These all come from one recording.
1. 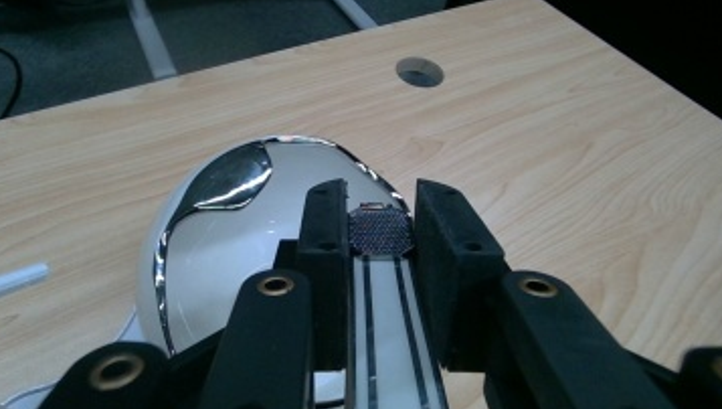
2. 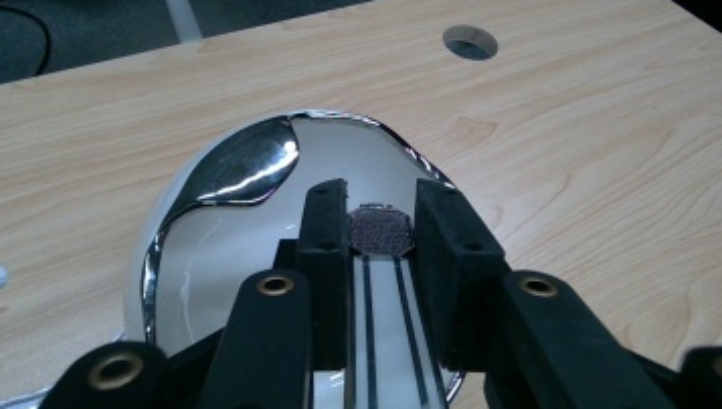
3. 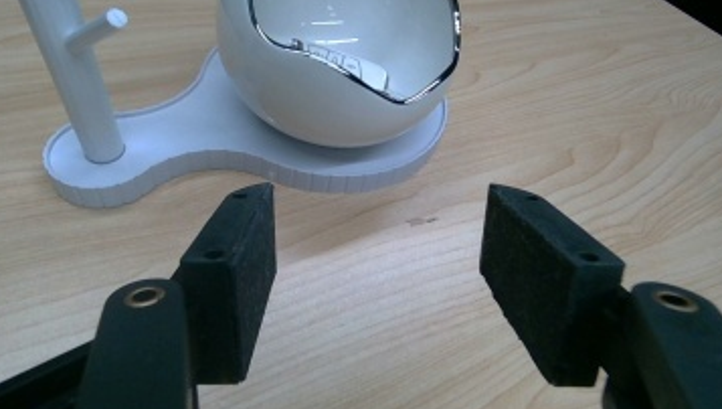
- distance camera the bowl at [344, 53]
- The depth is 28.3 centimetres.
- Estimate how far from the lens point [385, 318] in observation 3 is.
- It's 21.8 centimetres away.
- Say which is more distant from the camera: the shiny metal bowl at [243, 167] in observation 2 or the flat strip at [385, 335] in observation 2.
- The shiny metal bowl is the farther one.
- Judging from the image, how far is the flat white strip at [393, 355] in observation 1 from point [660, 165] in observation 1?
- Estimated: 43.2 centimetres.
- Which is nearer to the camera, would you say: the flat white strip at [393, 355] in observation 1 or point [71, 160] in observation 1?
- Looks like the flat white strip at [393, 355] in observation 1.
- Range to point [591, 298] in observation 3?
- Depth: 7.4 centimetres.
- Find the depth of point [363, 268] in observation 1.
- That's 9.7 centimetres.
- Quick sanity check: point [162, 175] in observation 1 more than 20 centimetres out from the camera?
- yes
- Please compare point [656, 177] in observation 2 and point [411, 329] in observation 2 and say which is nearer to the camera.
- Point [411, 329] in observation 2, it seems.
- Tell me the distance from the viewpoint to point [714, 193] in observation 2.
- Estimated at 32.3 centimetres.
